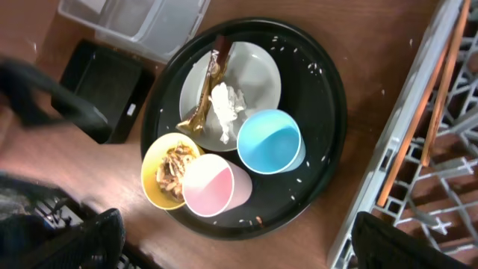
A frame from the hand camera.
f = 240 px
How much approach distance remains between the fingertips and the pink cup near <218, 183> in millimetres?
around 227 mm
From the tips of the fingers, how far forward along the approach axis is the plate near <251, 75> in millimetres?
around 342 mm
If the gripper moves 540 mm in the direction it points, is it still short of the yellow bowl near <169, 139>, or not? Write 1 for yes and 0 for no.
0
how much left or right till im lined up with the pink cup near <218, 183>
Answer in millimetres.
left 29 mm
